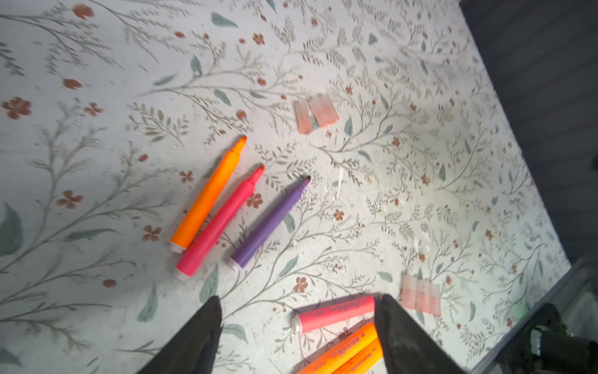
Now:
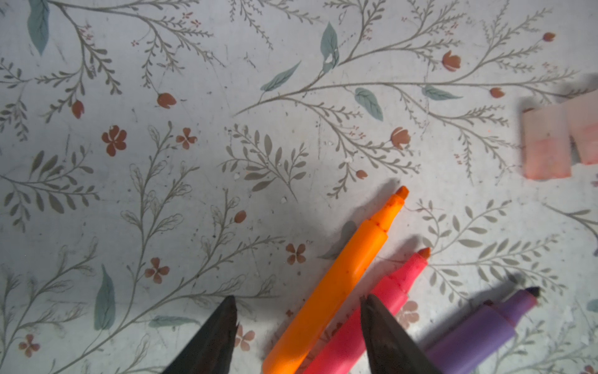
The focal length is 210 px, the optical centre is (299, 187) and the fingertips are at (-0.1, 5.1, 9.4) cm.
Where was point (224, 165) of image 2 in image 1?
[128, 127]
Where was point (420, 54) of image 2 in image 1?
[246, 76]
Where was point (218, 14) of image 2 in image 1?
[115, 37]
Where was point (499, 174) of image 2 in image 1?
[290, 131]
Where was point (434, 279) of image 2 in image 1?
[267, 181]
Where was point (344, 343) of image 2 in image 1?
[221, 217]
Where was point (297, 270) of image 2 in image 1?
[188, 186]
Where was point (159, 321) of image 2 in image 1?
[74, 236]
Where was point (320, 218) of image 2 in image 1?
[200, 155]
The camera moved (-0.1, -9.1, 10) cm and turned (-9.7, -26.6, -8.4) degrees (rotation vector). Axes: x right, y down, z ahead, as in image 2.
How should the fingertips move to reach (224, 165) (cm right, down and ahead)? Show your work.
Same point in image 1: (128, 127)
Lens distortion: small
Without the rotation = (128, 127) rotated by (9.7, 26.6, 8.4) degrees = (257, 88)
Parallax in y = 88 − 165 = -77 px
Pixels from centre = 88 − 187 = -99 px
Depth = (focal length × move down − pixels from centre × move ahead) / parallax = (210 × (-9.1) − (-99) × 10) / (-77) = (-1911 − (-990)) / (-77) = -921 / (-77) = 12.0 cm
Right of the camera ≈ -4.2 cm
Down from the camera ≈ -1.1 cm
From the fingertips = (right, down, depth) − fingertips = (-4.2, -1.1, 12.0) − (-0.1, 5.1, 9.4) = (-4.1, -6.2, 2.6) cm
Between the fingers? no
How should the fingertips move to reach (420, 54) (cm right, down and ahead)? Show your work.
Same point in image 1: (246, 76)
Lens distortion: small
Without the rotation = (246, 76) rotated by (9.7, 26.6, 8.4) degrees = (367, 24)
Parallax in x = 367 − 420 = -53 px
Pixels from centre = 367 − 299 = 68 px
Depth = (focal length × move right − pixels from centre × move ahead) / parallax = (210 × (-0.1) − 68 × 10) / (-53) = (-21 − 680) / (-53) = -701 / (-53) = 13.2 cm
Right of the camera ≈ 7.6 cm
Down from the camera ≈ -7.8 cm
From the fingertips = (right, down, depth) − fingertips = (7.6, -7.8, 13.2) − (-0.1, 5.1, 9.4) = (7.7, -12.9, 3.8) cm
Between the fingers? no
